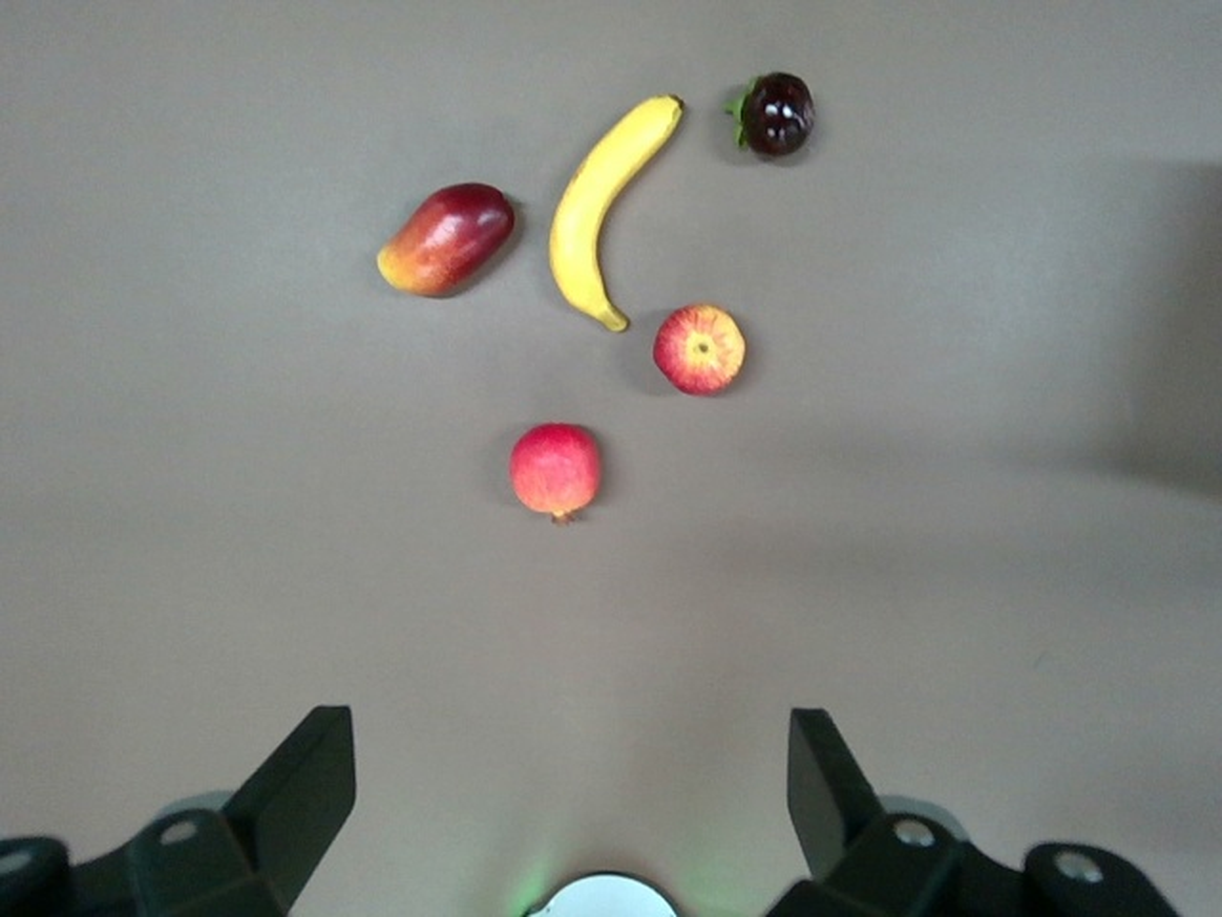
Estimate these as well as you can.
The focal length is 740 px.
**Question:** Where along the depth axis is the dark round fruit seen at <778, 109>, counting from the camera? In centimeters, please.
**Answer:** I'd say 56.4 cm.

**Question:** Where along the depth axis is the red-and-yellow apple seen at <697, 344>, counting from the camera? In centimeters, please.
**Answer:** I'd say 58.8 cm.

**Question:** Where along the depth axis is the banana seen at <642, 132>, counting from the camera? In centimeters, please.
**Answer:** I'd say 58.6 cm.

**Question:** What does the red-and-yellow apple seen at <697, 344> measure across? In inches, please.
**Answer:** roughly 2.8 in

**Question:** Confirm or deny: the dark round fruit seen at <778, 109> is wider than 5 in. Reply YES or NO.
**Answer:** NO.

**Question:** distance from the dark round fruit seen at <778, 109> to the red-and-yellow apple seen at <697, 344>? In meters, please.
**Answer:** About 0.188 m, straight-line.

